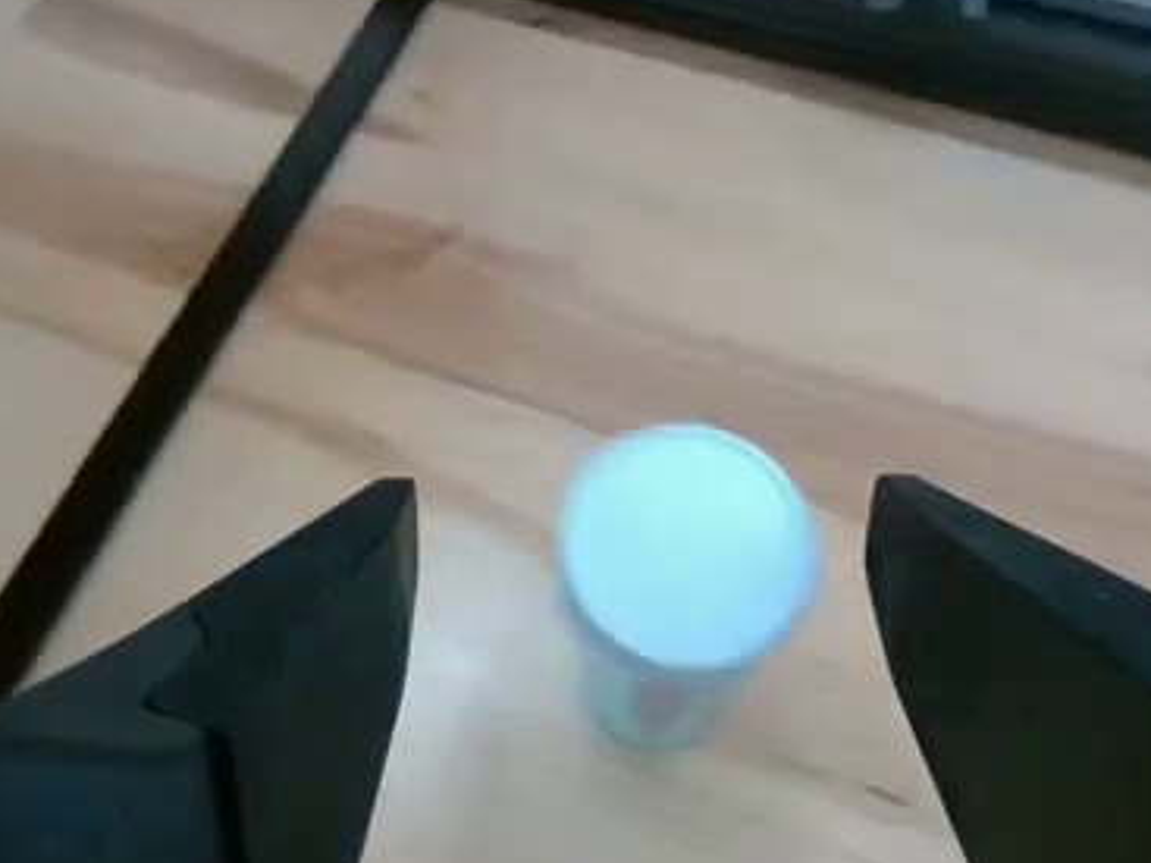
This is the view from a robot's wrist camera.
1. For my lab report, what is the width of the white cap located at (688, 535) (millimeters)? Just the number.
25
